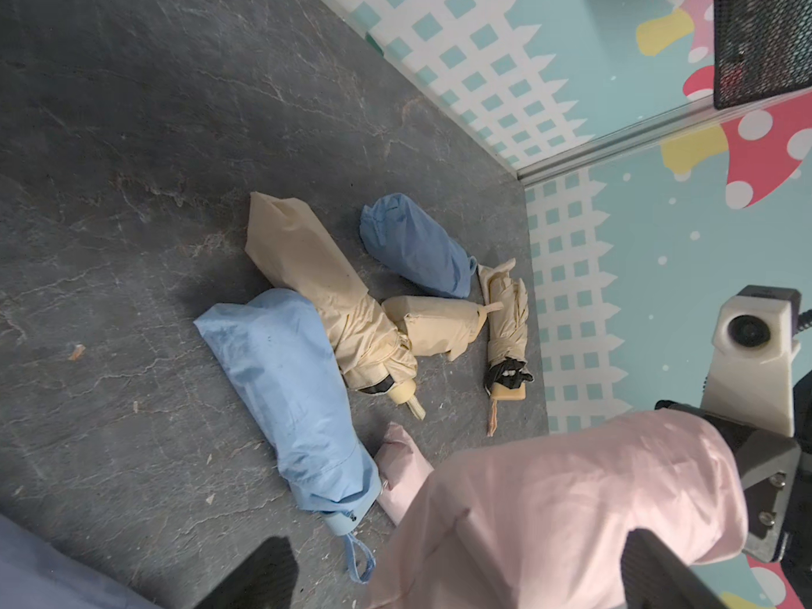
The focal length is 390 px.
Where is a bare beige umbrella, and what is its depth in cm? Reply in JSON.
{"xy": [295, 253], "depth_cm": 27.4}
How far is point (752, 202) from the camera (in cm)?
66.0
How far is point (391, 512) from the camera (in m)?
0.35
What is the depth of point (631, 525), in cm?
13.1
